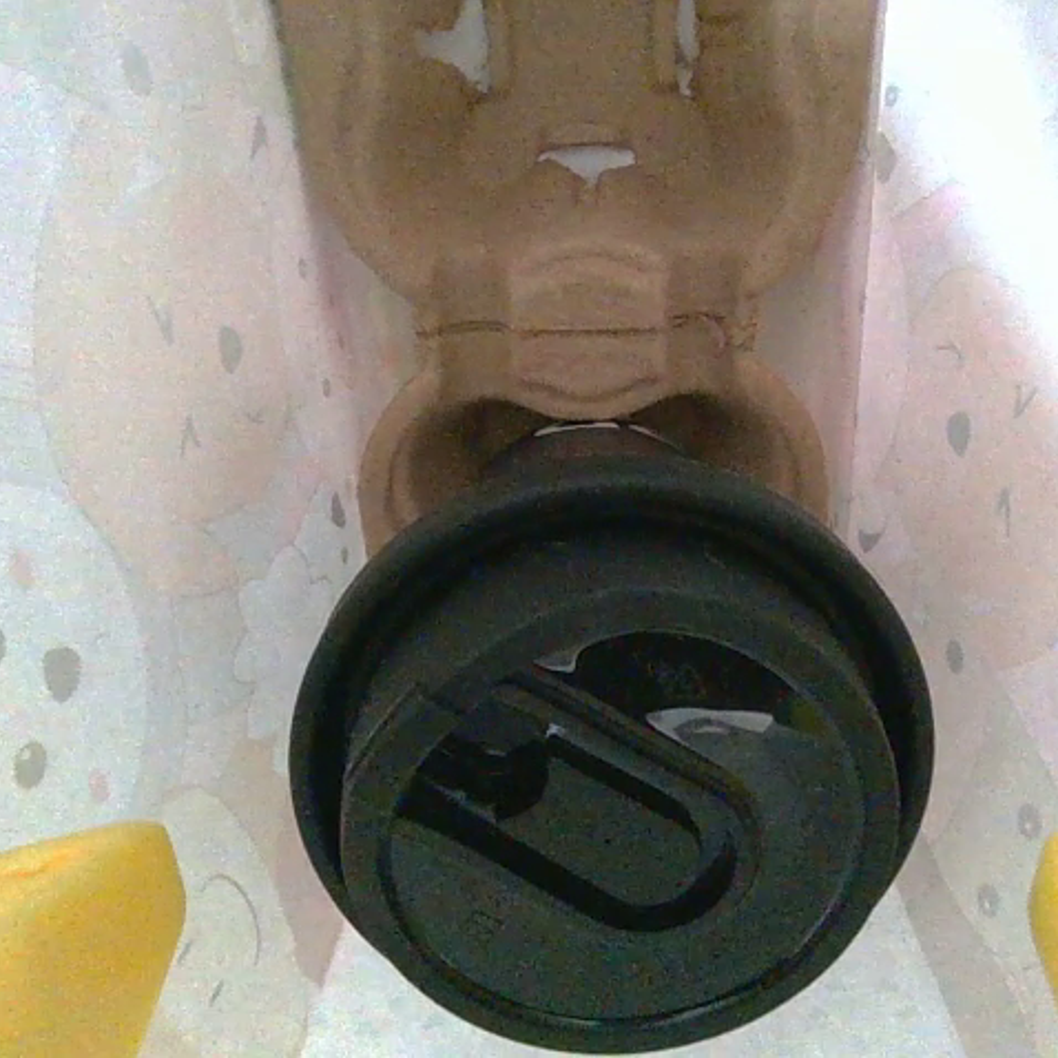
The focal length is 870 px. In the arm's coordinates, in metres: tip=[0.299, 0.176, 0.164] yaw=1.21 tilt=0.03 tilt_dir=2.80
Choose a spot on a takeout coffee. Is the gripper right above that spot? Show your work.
Takeout coffee: at (607, 760)
Spot straight below the gripper: (607, 781)
Error right in the image ≈ 0.000 m
Error up in the image ≈ 0.002 m
Image right, in the arm's axes = (cos(yaw), sin(yaw)) = (cos(1.21), sin(1.21)) = (0.353, 0.936)
Image up, in the arm's axes = (-sin(yaw), cos(yaw)) = (-0.936, 0.353)
Move = error right × image right + error up × image up = 0.000 × (0.353, 0.936) + 0.002 × (-0.936, 0.353) = (-0.002, 0.001) m
Target = tip + move = (0.299, 0.176) + (-0.002, 0.001) = (0.297, 0.177) m
Length of the move = √((-0.002)² + 0.001²) = 0.002 m
Lined up (within 0.02 m)? 0.002 < 0.02, so yes
